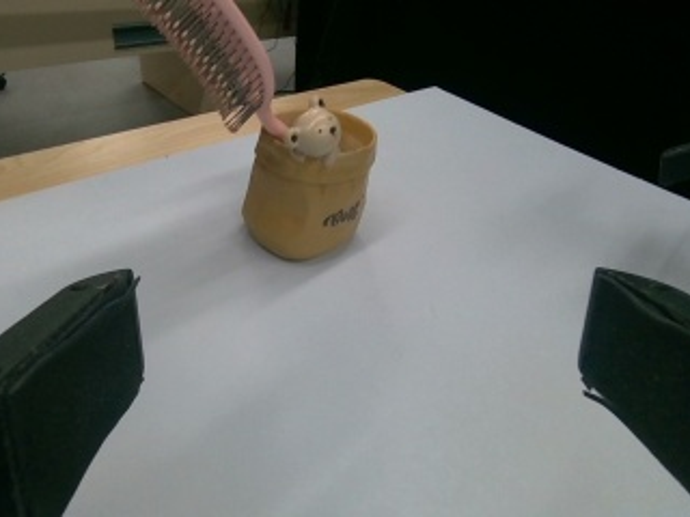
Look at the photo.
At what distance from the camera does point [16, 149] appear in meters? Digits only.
1.418
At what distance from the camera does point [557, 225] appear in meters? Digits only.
0.411
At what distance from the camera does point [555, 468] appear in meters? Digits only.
0.232
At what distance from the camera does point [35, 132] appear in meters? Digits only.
1.510
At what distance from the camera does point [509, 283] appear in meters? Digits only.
0.338
